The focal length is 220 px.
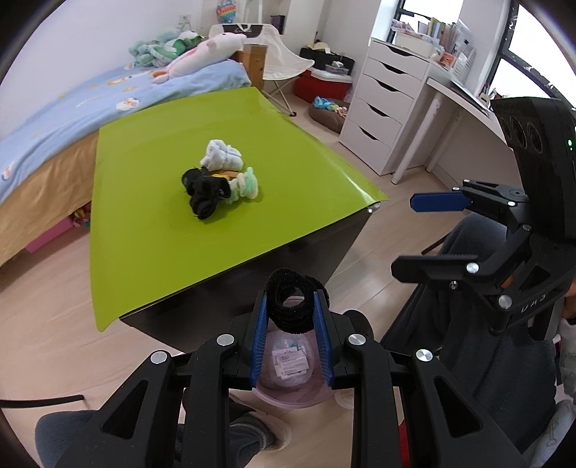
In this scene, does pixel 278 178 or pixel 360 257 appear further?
pixel 360 257

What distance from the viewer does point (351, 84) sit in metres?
1.464

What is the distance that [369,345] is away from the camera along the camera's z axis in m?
0.073

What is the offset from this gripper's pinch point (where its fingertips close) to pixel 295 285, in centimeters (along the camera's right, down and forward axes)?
(0.3, -1.1, -0.7)

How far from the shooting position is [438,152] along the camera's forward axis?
1141 mm

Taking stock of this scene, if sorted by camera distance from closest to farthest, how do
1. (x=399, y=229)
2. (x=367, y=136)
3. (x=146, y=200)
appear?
(x=146, y=200) < (x=399, y=229) < (x=367, y=136)

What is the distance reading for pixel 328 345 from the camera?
7.7cm

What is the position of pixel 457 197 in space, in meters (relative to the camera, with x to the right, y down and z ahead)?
(0.142, -0.040, 0.147)

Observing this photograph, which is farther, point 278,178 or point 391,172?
point 391,172

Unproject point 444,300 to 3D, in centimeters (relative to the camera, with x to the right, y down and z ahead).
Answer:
(21.3, 7.8, 24.7)

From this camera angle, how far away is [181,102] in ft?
1.545

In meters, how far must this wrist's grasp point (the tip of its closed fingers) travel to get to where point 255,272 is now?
0.148

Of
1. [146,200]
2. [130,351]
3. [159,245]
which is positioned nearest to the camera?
[159,245]

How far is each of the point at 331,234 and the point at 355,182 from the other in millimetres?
114

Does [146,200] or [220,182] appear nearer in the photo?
[220,182]

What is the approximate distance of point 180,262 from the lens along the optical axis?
225 mm

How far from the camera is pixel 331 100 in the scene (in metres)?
1.386

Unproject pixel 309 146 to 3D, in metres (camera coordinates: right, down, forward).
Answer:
(0.038, -0.195, 0.412)

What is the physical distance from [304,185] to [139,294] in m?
0.270

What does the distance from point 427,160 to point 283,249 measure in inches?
58.74

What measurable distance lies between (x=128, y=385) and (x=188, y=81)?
0.761m

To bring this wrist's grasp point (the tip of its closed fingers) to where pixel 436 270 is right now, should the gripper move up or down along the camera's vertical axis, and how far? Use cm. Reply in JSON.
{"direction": "up", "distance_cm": 2.0}

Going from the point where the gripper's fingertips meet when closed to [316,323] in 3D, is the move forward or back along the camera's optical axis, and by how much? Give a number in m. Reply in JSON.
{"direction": "back", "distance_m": 0.030}

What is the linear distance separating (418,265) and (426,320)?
23.3 cm

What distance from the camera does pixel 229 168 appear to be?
12.09 inches

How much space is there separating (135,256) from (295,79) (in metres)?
1.934

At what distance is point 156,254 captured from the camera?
0.224 metres
